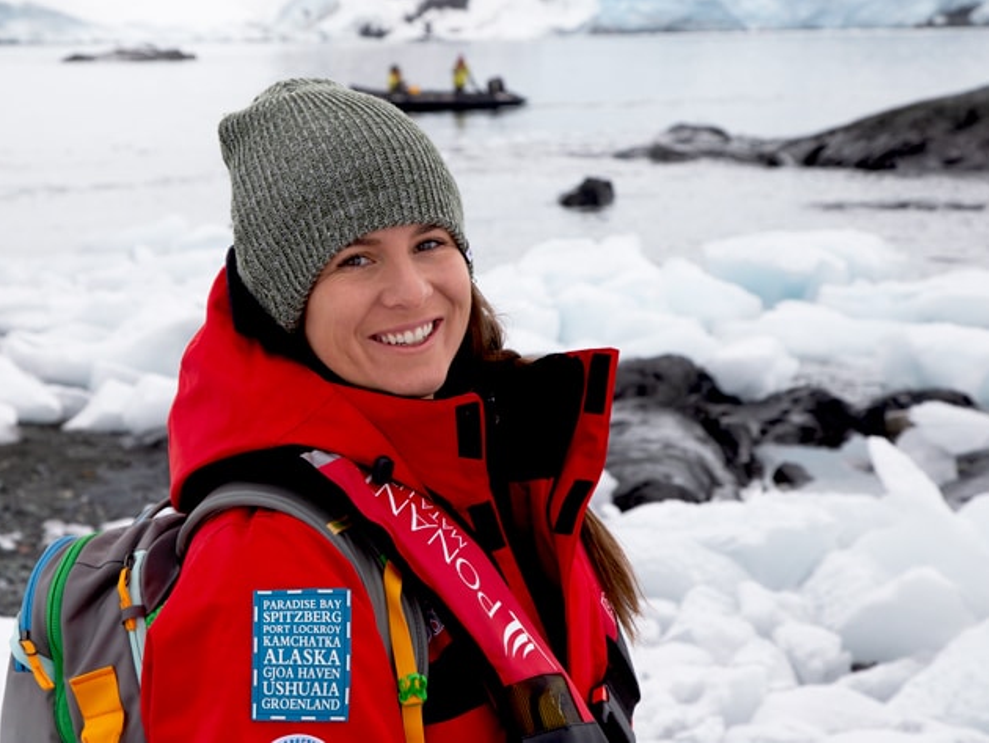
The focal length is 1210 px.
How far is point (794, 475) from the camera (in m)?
5.828
